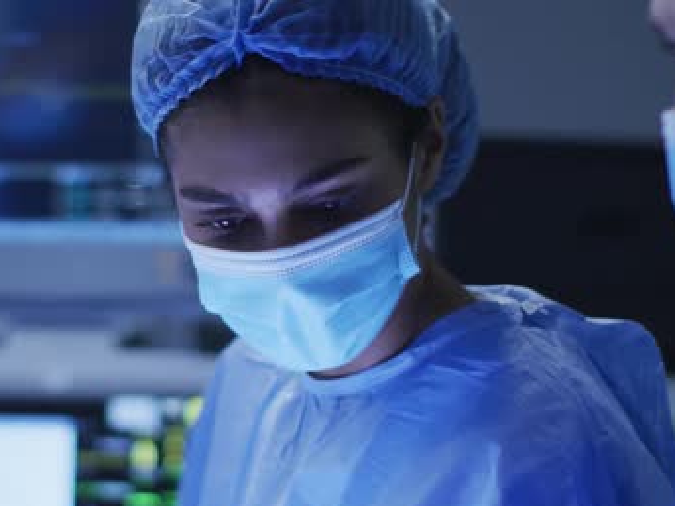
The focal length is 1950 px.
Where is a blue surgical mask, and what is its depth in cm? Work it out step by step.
Position in the image: (313, 290)
Opposite edges: (207, 310), (416, 260)
Apparent span = sqrt((416 - 207)^2 + (310 - 260)^2) = 215 px
Real span: about 14.0 cm
Depth = focal length * real span / apparent span = 1950 * 14.0 / 215 = 127.0 cm
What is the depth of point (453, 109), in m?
1.348
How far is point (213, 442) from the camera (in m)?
1.468
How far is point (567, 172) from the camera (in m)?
1.915
